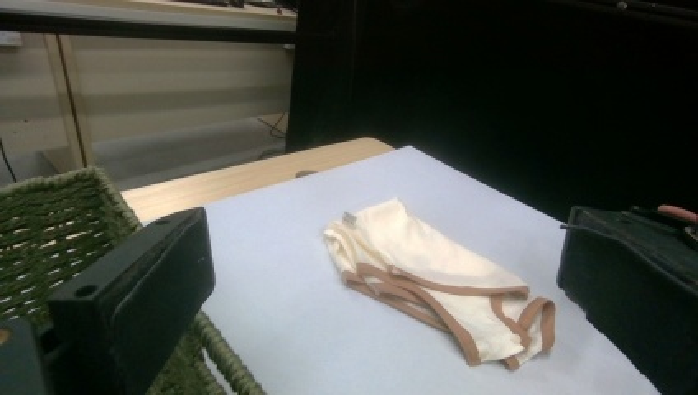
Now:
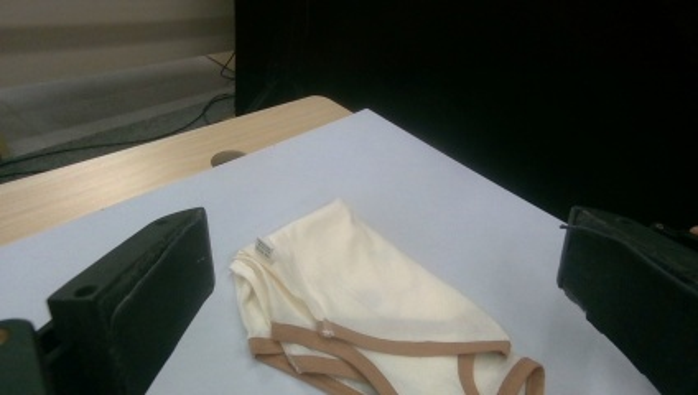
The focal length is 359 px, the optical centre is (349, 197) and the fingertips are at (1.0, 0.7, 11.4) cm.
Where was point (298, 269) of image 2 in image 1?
[370, 237]
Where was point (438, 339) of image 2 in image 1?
[475, 286]
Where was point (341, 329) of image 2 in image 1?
[405, 273]
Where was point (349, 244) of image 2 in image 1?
[405, 226]
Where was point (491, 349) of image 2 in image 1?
[515, 290]
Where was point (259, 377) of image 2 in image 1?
[350, 297]
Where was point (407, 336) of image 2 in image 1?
[452, 283]
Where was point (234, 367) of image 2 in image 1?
[332, 290]
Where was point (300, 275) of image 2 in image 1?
[371, 241]
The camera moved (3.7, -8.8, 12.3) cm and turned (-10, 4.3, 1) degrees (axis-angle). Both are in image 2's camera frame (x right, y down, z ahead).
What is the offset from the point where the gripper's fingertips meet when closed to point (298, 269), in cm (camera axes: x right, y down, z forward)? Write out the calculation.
Same point in image 1: (370, 237)
Lens distortion: small
Without the rotation = (370, 237) rotated by (10, -4.3, -1) degrees = (343, 174)
Parallax in y = 174 - 269 = -95 px
Pixels from centre = 174 - 197 = -23 px
Depth = (focal length * move down - pixels from centre * move ahead) / parallax = (359 * (-8.8) - (-23) * 12.3) / (-95) = (-3159.2 - (-282.9)) / (-95) = -2876.3 / (-95) = 30.3 cm
Right of the camera = (x - centre x) * depth / focal length = (298 - 349) * 30.3 / 359 = -4.3 cm
Down from the camera = (y - centre y) * depth / focal length = (269 - 197) * 30.3 / 359 = 6.1 cm
From the fingertips = (right, down, depth) - fingertips = (-4.3, 6.1, 30.3) - (1.0, 0.7, 11.4) = (-5.3, 5.4, 18.9) cm
If I closed now, would that point be between the fingertips? no
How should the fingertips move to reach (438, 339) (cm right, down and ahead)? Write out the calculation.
Same point in image 1: (475, 286)
Lens distortion: small
Without the rotation = (475, 286) rotated by (10, -4.3, -1) degrees = (443, 218)
Parallax in y = 218 - 339 = -121 px
Pixels from centre = 218 - 197 = 21 px
Depth = (focal length * move down - pixels from centre * move ahead) / parallax = (359 * (-8.8) - 21 * 12.3) / (-121) = (-3159.2 - 258.3) / (-121) = -3417.5 / (-121) = 28.2 cm
Right of the camera = (x - centre x) * depth / focal length = (438 - 349) * 28.2 / 359 = 7.0 cm
Down from the camera = (y - centre y) * depth / focal length = (339 - 197) * 28.2 / 359 = 11.2 cm
From the fingertips = (right, down, depth) - fingertips = (7.0, 11.2, 28.2) - (1.0, 0.7, 11.4) = (6.0, 10.5, 16.8) cm
If I closed now, would that point be between the fingertips? no
